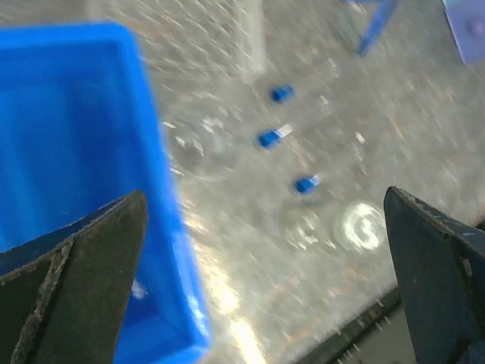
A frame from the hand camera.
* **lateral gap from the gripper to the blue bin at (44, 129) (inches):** 6 to the left
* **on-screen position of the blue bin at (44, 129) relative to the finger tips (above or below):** above
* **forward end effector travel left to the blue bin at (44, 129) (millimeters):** 109
